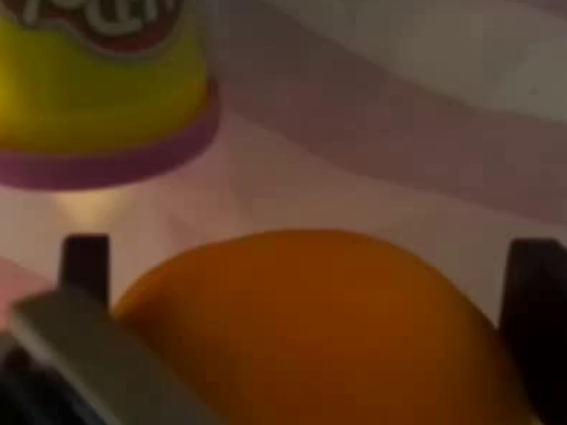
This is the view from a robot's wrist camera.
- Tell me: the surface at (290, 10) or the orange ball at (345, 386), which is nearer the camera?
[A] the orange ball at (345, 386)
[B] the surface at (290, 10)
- A
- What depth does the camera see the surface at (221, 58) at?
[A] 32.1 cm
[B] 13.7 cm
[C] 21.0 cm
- C
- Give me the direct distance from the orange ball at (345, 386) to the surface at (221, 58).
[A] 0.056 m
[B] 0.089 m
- B
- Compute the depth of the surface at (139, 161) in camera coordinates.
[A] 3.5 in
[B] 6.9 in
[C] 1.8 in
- B
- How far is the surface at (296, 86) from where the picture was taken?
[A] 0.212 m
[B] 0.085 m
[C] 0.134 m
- A
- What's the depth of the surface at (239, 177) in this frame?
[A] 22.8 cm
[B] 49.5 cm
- A
